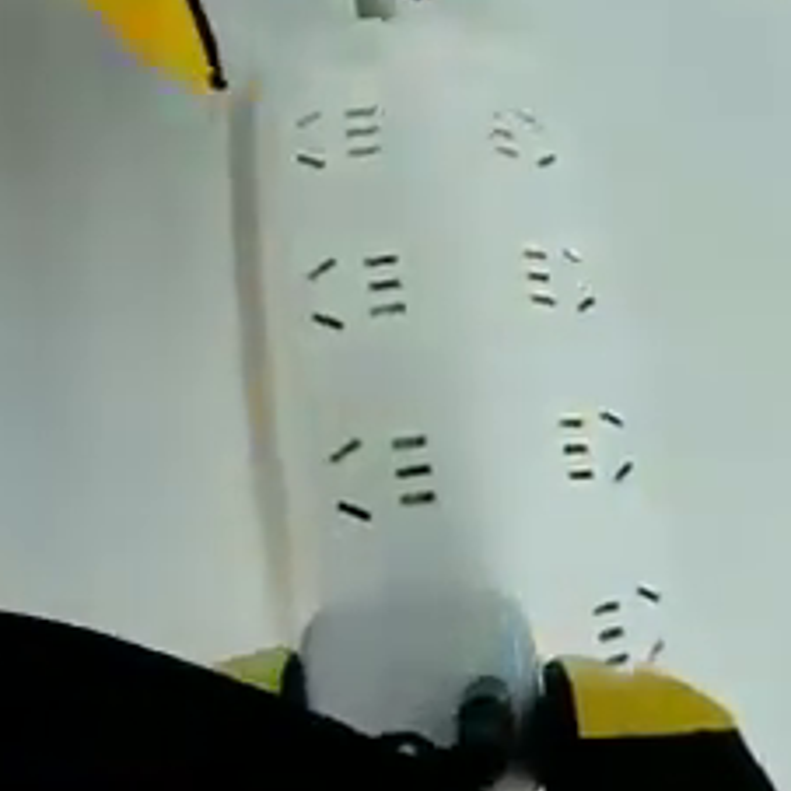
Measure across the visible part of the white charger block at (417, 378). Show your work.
Real size ~ 11.5 cm
Endpoints: (255, 405), (632, 343)
Size in pixels = sqrt((632 - 255)**2 + (405 - 343)**2) = 382 px
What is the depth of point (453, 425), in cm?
18.3
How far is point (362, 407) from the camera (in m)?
0.180
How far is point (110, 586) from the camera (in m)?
0.173
